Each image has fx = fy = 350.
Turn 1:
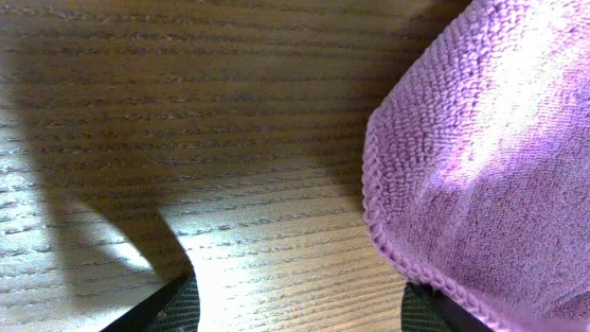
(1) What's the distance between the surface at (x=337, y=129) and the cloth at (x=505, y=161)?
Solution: 6.0 cm.
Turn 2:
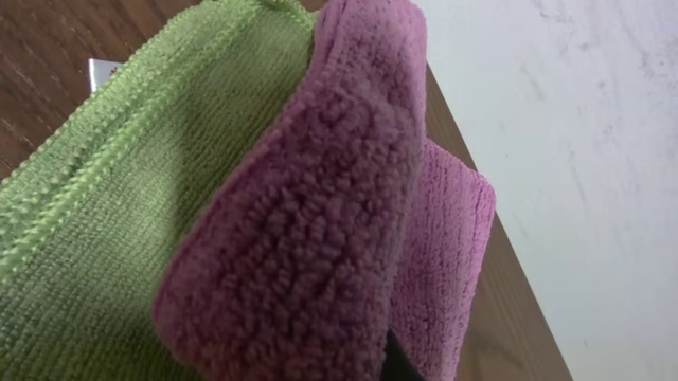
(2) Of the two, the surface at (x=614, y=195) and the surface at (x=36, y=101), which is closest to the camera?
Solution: The surface at (x=36, y=101).
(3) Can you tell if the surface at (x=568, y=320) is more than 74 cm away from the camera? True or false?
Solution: False.
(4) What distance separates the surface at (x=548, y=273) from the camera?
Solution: 33.1 cm.
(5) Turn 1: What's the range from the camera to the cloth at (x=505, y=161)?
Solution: 11.1 cm.
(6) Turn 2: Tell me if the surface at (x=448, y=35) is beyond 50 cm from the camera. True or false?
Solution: False.
